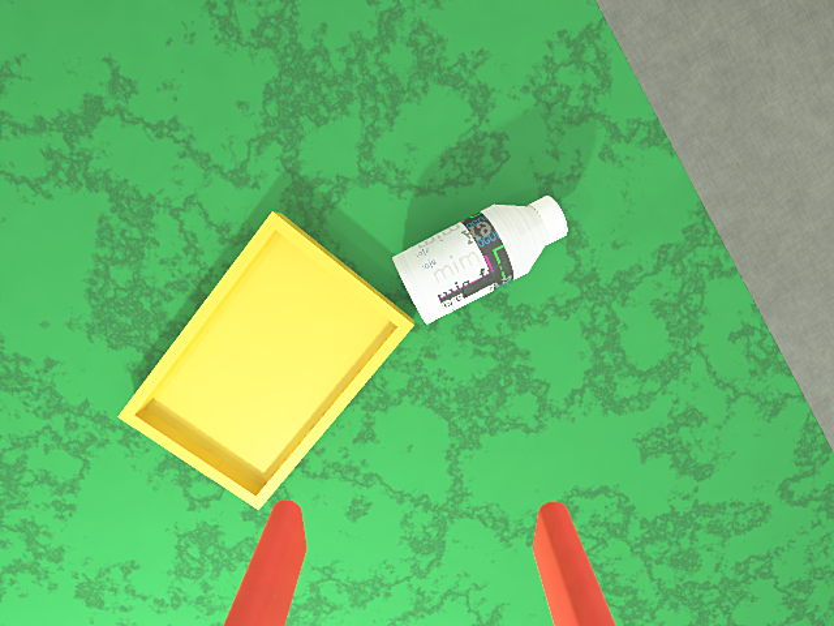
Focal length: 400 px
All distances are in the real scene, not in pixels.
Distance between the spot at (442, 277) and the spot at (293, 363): 13.4 cm
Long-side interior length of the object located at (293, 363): 17.2 cm
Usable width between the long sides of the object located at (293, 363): 10.7 cm
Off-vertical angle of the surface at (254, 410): 90 deg
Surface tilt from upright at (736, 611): 90 deg
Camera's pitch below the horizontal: 79 deg
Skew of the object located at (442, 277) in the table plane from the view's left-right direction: 27 deg
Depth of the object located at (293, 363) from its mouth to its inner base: 1.2 cm
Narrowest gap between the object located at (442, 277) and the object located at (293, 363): 0.9 cm
